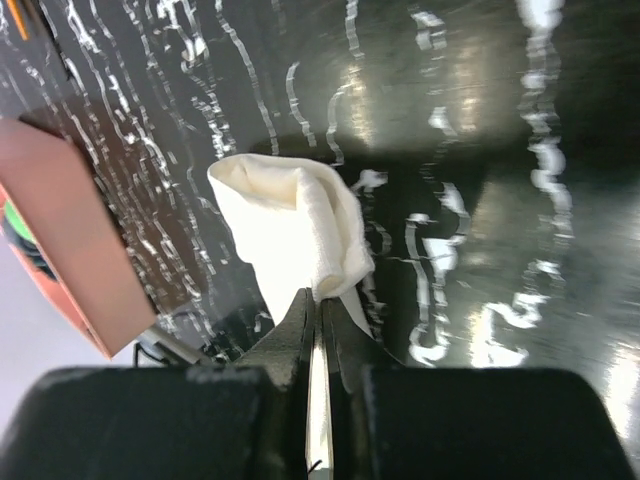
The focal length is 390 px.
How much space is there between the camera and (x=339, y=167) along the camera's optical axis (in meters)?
0.197

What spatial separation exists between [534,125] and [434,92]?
0.123 feet

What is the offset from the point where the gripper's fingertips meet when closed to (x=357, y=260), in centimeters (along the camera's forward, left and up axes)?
(0.5, -1.5, 1.3)

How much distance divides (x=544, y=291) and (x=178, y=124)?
247 millimetres

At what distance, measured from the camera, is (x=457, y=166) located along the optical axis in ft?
0.513

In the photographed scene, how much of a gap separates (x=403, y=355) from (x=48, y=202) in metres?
0.398

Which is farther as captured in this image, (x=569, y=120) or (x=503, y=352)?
(x=503, y=352)

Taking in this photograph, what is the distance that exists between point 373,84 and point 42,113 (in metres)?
0.458

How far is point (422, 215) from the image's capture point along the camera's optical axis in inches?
7.08

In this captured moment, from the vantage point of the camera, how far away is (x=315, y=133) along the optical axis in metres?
0.196

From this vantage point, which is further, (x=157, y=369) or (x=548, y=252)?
(x=548, y=252)

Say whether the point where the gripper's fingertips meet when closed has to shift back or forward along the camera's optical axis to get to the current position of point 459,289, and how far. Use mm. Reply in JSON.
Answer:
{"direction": "forward", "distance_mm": 39}

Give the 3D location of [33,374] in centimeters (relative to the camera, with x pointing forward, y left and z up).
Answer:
(72.0, 54.0, -24.2)

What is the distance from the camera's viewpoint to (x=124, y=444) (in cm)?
3.0

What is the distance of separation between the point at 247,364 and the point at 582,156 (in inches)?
4.85

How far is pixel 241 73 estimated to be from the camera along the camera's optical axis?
0.207m

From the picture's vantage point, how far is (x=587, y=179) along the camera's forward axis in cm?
12.9

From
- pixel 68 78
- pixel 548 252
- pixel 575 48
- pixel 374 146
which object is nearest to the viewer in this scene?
pixel 575 48

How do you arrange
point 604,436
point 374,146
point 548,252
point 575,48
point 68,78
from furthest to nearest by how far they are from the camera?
point 68,78 → point 374,146 → point 548,252 → point 575,48 → point 604,436

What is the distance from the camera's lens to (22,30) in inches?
13.70

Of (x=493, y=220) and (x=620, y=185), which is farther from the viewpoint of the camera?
(x=493, y=220)

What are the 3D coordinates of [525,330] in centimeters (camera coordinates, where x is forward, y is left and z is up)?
(17.6, -9.1, -3.9)

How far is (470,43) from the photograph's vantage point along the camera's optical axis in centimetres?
13.1

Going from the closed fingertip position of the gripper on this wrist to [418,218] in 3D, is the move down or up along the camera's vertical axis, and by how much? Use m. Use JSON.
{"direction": "up", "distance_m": 0.031}

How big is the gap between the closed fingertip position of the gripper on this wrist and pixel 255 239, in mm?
85

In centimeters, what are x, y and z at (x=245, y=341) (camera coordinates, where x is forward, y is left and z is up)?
(40.8, 8.2, -10.1)
